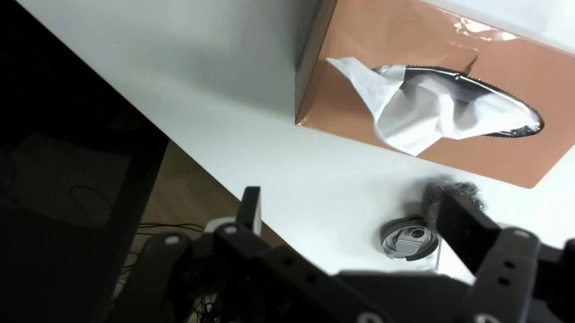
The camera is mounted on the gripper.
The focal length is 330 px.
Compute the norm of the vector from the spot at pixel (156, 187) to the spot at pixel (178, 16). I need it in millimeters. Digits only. 1207
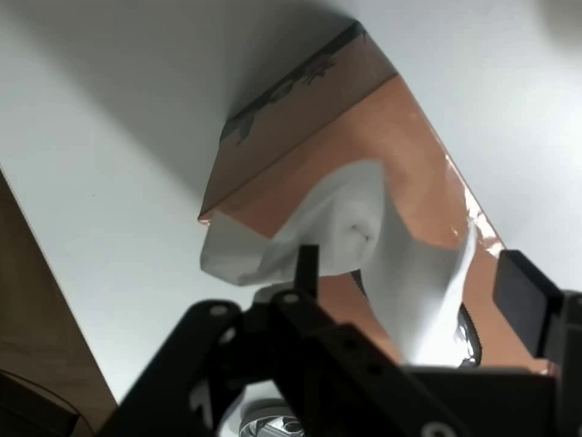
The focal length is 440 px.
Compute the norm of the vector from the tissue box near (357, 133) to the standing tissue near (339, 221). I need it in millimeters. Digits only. 45
